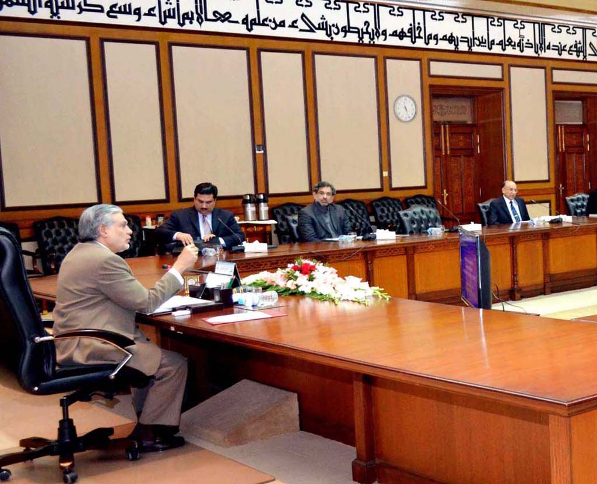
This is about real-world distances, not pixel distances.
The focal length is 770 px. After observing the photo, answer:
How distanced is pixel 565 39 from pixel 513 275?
624 centimetres

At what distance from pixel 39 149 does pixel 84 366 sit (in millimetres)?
5077

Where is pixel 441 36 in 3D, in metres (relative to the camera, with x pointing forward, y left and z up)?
(10.46, -1.95, 2.80)

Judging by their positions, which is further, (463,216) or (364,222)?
(463,216)

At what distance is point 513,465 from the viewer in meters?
2.43

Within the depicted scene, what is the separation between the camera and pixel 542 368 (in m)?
2.18

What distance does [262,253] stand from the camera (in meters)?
5.84

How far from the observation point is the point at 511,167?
11211 millimetres

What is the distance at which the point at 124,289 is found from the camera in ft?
10.4

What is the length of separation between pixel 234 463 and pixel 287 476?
0.91ft

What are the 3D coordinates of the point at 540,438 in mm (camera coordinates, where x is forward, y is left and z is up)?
(2332, -736, -597)

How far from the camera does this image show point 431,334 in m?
2.76

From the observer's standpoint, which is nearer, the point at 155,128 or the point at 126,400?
the point at 126,400

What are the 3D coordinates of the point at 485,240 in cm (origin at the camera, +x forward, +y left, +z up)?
(662, -161, 2)

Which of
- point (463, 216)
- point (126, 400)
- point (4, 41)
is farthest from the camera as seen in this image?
point (463, 216)

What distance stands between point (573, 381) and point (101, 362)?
1866 millimetres

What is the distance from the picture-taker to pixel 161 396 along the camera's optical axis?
11.1 ft

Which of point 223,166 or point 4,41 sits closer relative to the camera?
point 4,41

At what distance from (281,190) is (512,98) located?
4.19m

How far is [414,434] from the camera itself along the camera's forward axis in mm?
2809

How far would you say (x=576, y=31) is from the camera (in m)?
11.9

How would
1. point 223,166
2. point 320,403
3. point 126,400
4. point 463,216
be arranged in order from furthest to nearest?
point 463,216 > point 223,166 > point 126,400 > point 320,403

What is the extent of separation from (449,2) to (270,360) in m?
7.26
